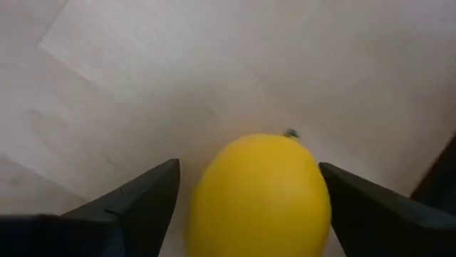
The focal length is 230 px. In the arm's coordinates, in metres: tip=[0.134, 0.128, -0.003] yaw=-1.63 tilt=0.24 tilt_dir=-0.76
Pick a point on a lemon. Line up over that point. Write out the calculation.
Lemon: at (260, 196)
Spot straight below the gripper: (251, 169)
Gap right in the image ≈ -0.006 m (measured parallel to the ground, though from here the point appears right of the landing spot)
Gap up in the image ≈ 0.004 m
Image right, in the arm's axes = (cos(yaw), sin(yaw)) = (cos(-1.63), sin(-1.63)) = (-0.059, -0.998)
Image up, in the arm's axes = (-sin(yaw), cos(yaw)) = (0.998, -0.059)
Move = gap right × image right + gap up × image up = -0.006 × (-0.059, -0.998) + 0.004 × (0.998, -0.059) = (0.004, 0.006) m
Goal = tip + move = (0.134, 0.128) + (0.004, 0.006) = (0.138, 0.134) m
Length of the move = √(0.004² + 0.006²) = 0.007 m
Already lined up (within 0.02 m)? 0.007 < 0.02, so yes
